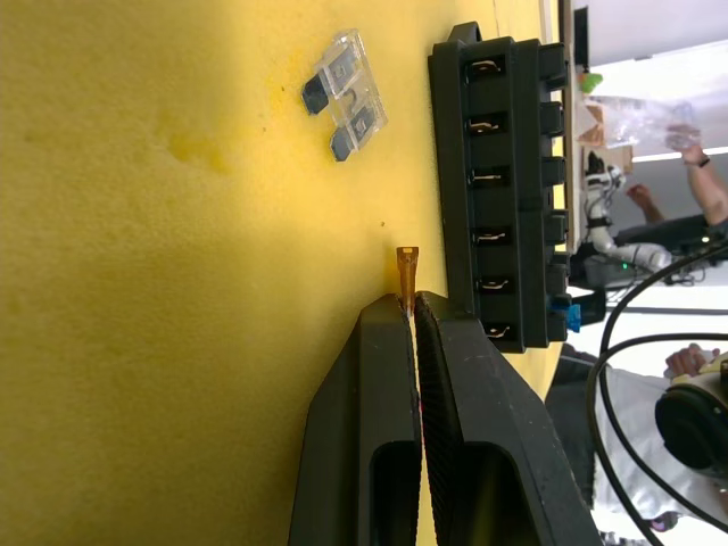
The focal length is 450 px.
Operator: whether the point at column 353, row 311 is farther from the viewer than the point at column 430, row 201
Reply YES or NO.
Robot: NO
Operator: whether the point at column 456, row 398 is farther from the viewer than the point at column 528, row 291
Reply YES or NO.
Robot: NO
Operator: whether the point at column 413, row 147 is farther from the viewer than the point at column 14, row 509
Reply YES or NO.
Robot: YES
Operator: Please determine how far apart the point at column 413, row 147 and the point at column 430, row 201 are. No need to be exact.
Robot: 0.02 meters
